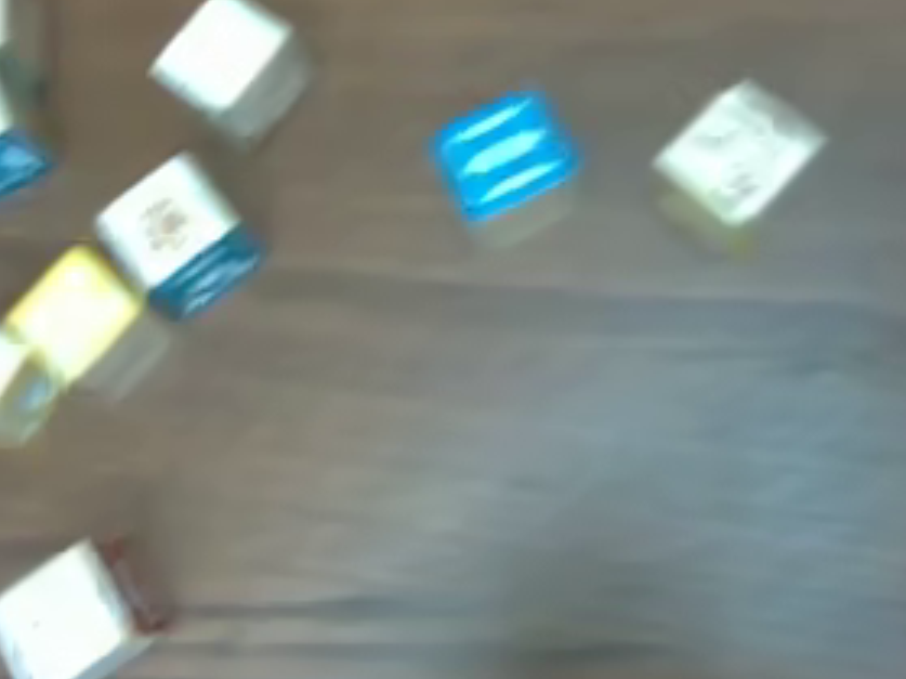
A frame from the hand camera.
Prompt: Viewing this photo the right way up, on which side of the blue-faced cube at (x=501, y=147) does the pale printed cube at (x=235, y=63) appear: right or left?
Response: left

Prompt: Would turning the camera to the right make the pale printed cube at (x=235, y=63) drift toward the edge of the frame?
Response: yes

